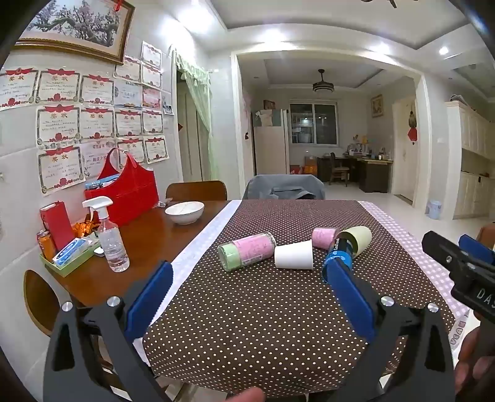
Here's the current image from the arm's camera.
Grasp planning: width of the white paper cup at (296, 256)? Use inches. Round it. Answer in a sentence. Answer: To grasp the white paper cup at (296, 256), the gripper must open about 2 inches.
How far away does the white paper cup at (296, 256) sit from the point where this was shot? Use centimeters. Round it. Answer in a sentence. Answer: Measured from the camera, the white paper cup at (296, 256) is 40 centimeters away.
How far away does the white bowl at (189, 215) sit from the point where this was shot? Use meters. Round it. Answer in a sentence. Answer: Seen from the camera, the white bowl at (189, 215) lies at a depth of 0.72 meters.
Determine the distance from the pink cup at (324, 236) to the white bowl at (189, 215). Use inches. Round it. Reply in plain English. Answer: Straight-line distance, the pink cup at (324, 236) to the white bowl at (189, 215): 20 inches.
